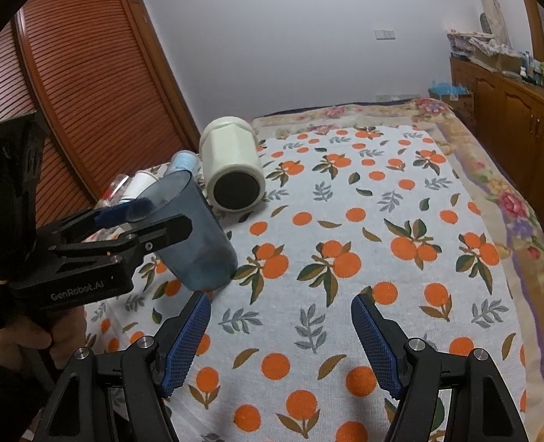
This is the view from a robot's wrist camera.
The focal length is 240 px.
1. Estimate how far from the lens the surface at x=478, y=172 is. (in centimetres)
55.4 centimetres
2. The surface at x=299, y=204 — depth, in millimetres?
271 millimetres
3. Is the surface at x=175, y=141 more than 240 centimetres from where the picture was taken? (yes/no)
no
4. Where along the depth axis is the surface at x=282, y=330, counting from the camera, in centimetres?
16.8 centimetres
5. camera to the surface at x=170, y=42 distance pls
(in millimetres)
1703 millimetres
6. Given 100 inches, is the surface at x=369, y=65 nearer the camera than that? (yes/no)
yes
